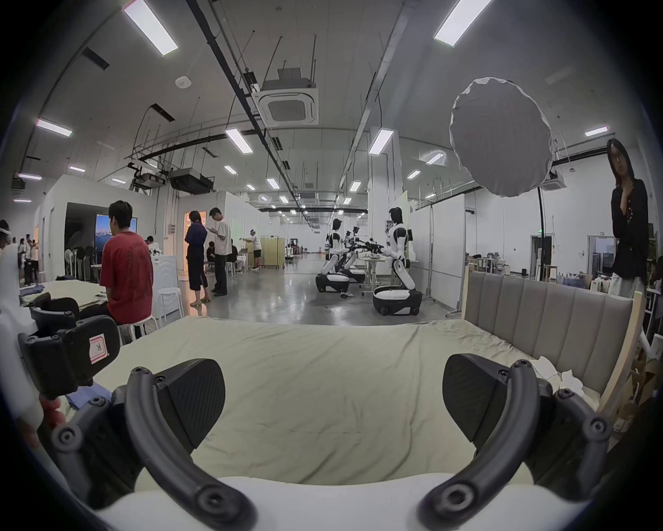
Could you check which is nearer to the camera, the surface at <391, 294> or the surface at <482, 254>?
a. the surface at <482, 254> b. the surface at <391, 294>
Answer: b
Distance from camera to the surface at <451, 225>: does it exceed 20 ft?
a. Yes b. No
Answer: b
What's the distance to the surface at <255, 384> from the camera position? (Unit: feet) Roughly is fine.
Answer: 2 ft.
Q: distance between the surface at <451, 225> and the surface at <349, 393>?
a. 10 ft b. 18 ft
Answer: a
How far from the camera would you say the surface at <313, 109> is?
a. 18 ft b. 9 ft
Answer: b
